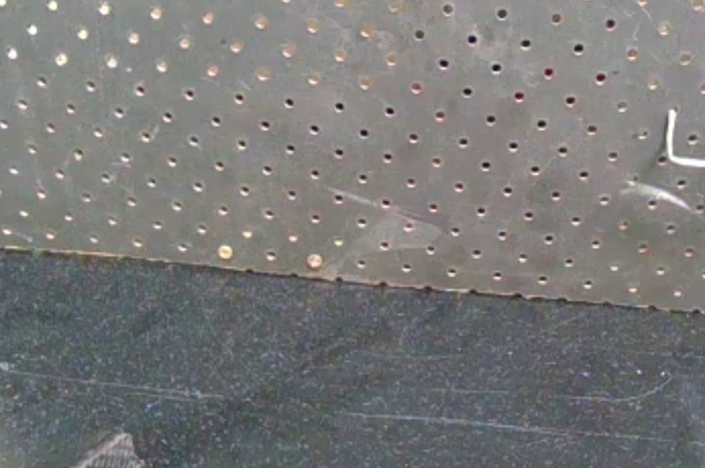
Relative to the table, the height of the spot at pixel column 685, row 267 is 1.2 inches.
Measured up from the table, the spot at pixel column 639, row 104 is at 4.6 inches.
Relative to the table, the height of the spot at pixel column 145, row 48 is 4.9 inches.
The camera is 9.0 inches above the table.
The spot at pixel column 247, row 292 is 0.0 inches above the table.
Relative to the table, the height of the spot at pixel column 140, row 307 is 0.0 inches.
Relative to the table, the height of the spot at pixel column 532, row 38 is 5.7 inches.
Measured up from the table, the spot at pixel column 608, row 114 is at 4.4 inches.
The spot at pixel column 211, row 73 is 4.5 inches above the table.
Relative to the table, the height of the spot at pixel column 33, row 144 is 2.7 inches.
